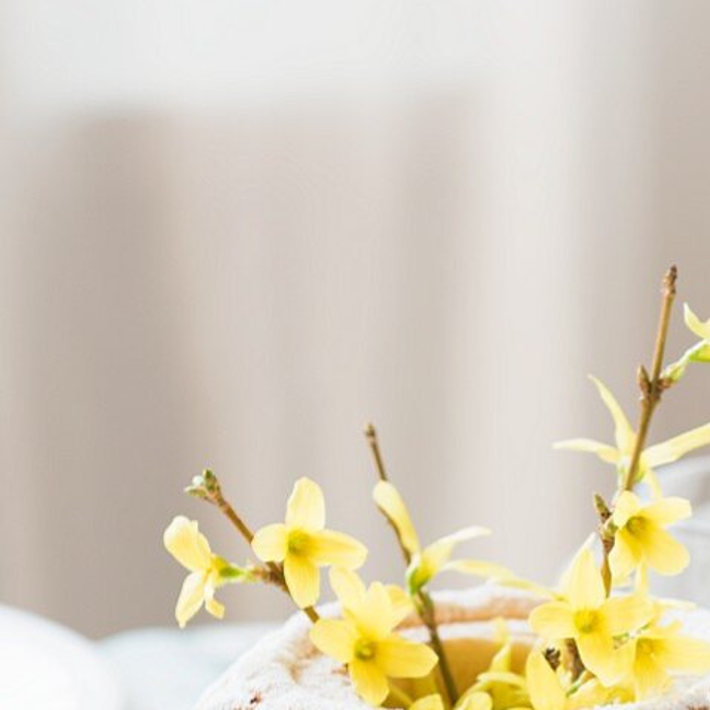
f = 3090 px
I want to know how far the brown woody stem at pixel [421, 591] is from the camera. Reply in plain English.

Looks like 0.722 meters.

